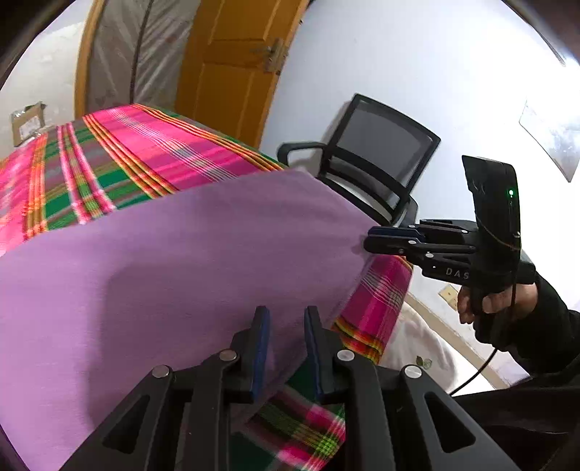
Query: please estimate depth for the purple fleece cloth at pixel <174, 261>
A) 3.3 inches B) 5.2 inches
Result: B
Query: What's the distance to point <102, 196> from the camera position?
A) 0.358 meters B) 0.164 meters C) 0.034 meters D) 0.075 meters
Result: B
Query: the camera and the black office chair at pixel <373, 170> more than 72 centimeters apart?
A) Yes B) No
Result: A
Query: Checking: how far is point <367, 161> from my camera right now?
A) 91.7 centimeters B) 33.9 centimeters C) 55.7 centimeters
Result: A
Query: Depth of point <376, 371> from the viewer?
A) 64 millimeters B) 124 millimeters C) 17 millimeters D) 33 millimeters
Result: A
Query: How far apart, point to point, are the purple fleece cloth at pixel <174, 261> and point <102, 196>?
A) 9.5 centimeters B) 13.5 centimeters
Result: B
